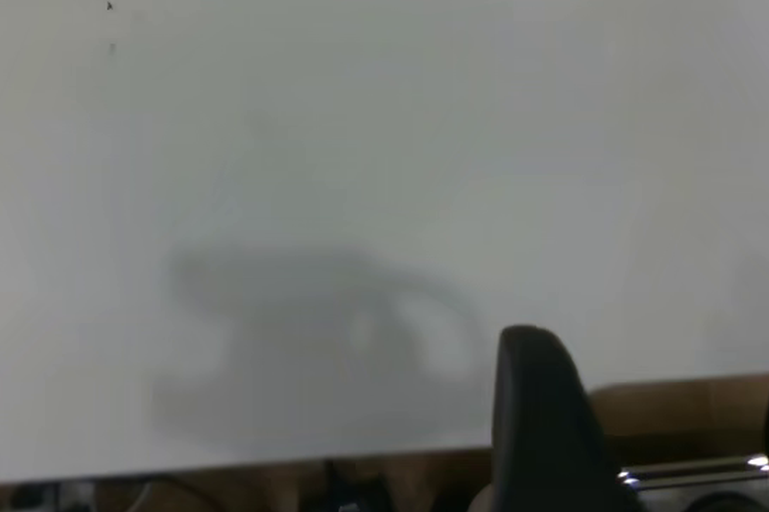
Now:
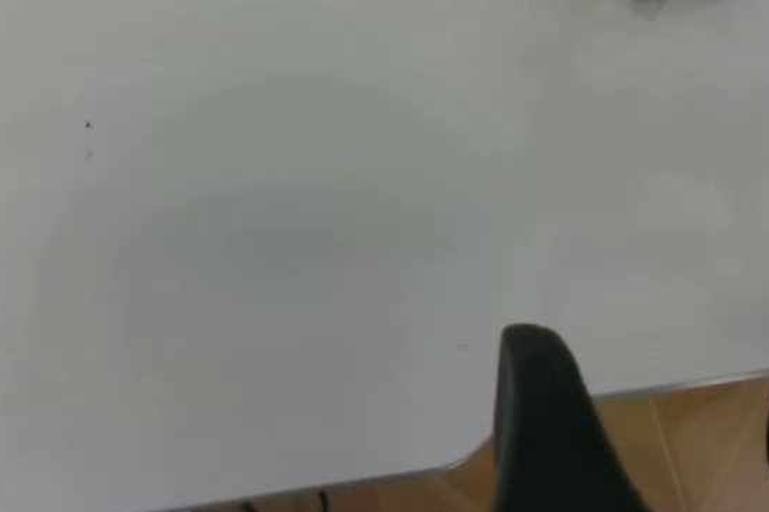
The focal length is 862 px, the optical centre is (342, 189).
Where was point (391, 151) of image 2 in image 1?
[472, 65]
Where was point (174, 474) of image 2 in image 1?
[215, 427]
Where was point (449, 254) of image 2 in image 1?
[529, 202]
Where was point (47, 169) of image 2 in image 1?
[63, 62]
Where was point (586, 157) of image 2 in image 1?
[709, 87]
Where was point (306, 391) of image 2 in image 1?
[357, 349]
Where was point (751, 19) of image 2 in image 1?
out of view
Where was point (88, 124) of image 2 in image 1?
[109, 7]
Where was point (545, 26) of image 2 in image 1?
out of view
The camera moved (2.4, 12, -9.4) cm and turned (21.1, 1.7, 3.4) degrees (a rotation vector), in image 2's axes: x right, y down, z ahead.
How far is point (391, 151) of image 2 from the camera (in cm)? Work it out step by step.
In image 1: (472, 65)
Lens distortion: small
With the camera's turn undone = (472, 65) rotated by (-21.1, -1.7, -3.4) degrees = (449, 379)
Parallax in y = 379 − 151 = 228 px
Pixels from centre = 379 − 189 = 190 px
Depth = (focal length × move down − pixels from centre × move ahead) / parallax = (862 × 12 − 190 × (-9.4)) / 228 = (10344 − (-1786)) / 228 = 12130 / 228 = 53.2 cm
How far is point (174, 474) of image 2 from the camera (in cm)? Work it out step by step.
In image 1: (215, 427)
Lens distortion: small
With the camera's turn undone = (215, 427) rotated by (-21.1, -1.7, -3.4) degrees = (188, 840)
Parallax in y = 840 − 474 = 366 px
Pixels from centre = 840 − 189 = 651 px
Depth = (focal length × move down − pixels from centre × move ahead) / parallax = (862 × 12 − 651 × (-9.4)) / 366 = (10344 − (-6119.4)) / 366 = 16463.4 / 366 = 45.0 cm
